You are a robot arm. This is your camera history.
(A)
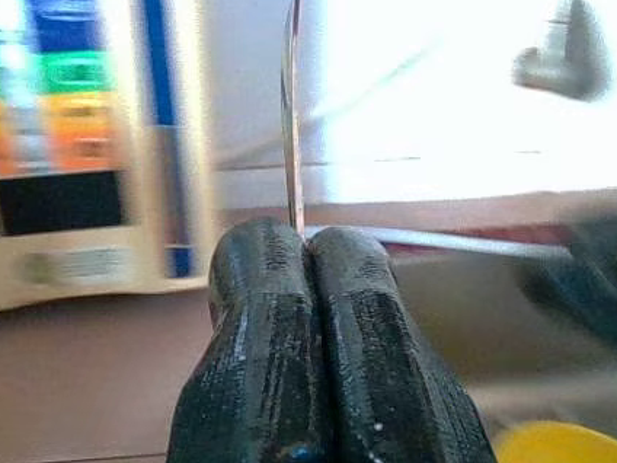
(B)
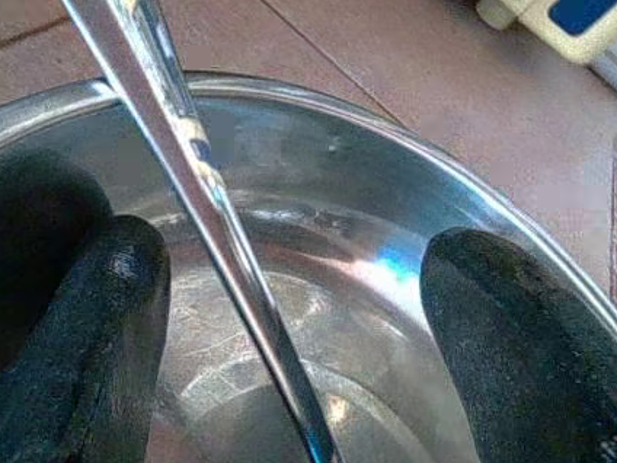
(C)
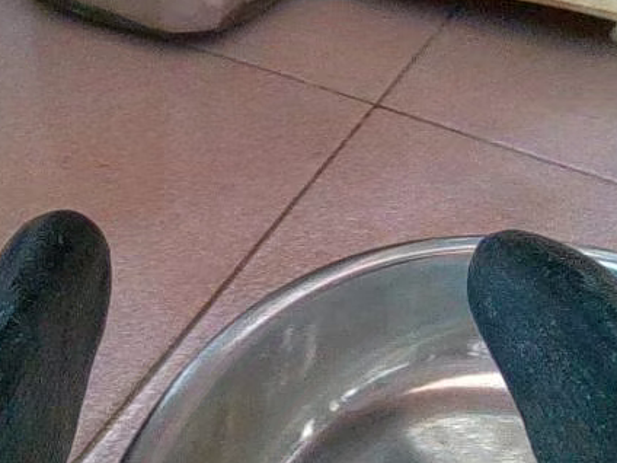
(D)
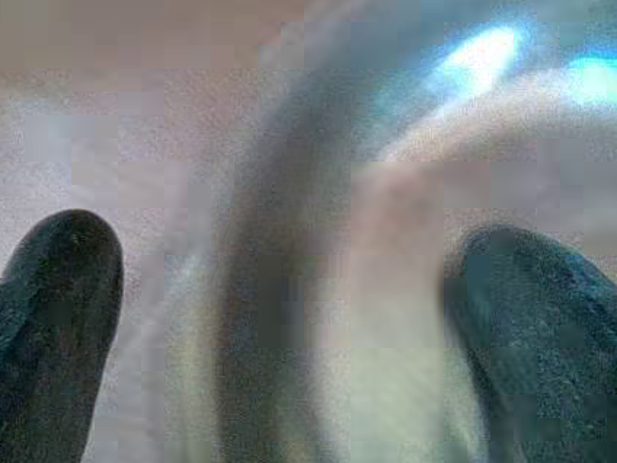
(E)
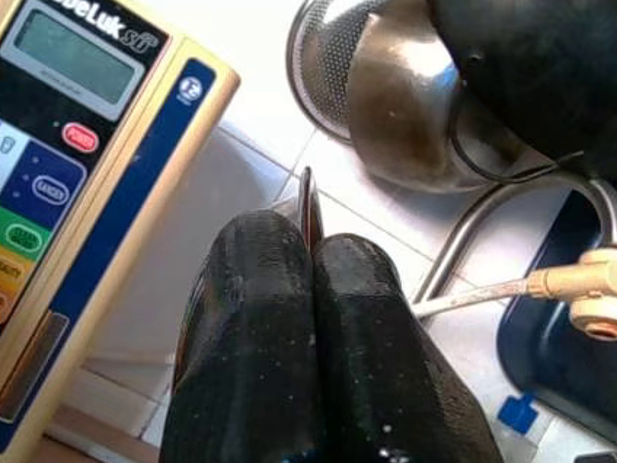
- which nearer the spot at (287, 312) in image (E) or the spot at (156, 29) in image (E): spot at (287, 312) in image (E)
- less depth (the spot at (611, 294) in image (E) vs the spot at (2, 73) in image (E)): spot at (2, 73) in image (E)
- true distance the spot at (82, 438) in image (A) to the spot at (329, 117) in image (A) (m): 0.310
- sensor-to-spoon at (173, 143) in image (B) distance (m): 0.084
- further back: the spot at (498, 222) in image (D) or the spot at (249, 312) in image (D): spot at (498, 222) in image (D)
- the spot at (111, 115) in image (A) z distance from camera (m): 0.283
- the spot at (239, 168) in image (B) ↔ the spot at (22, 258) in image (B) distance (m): 0.053
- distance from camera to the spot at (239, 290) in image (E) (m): 0.071
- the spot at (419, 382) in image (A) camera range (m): 0.064
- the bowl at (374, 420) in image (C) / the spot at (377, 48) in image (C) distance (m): 0.192
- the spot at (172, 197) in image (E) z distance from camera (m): 0.336
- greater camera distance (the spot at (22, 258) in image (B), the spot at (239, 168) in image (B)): spot at (239, 168) in image (B)
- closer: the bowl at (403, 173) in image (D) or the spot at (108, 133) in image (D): bowl at (403, 173) in image (D)
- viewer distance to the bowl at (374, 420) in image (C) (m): 0.135
